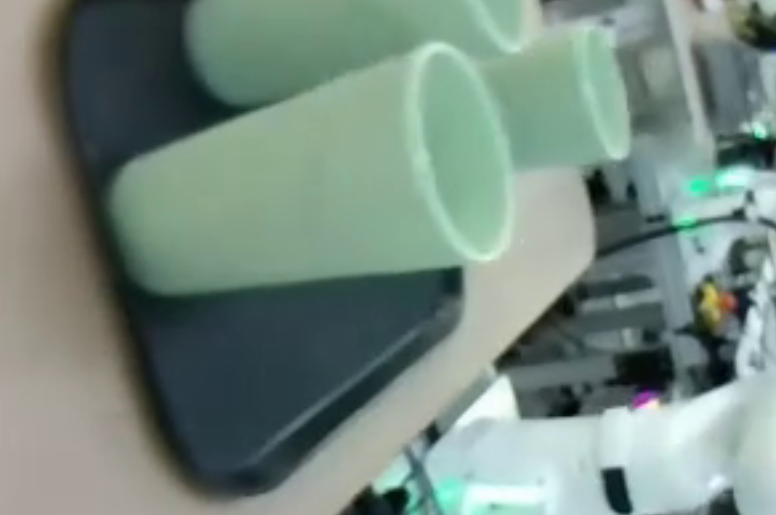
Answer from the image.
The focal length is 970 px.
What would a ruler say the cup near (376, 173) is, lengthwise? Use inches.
7.0 in.
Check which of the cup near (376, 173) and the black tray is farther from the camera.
The black tray.
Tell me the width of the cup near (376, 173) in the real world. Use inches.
2.8 in.
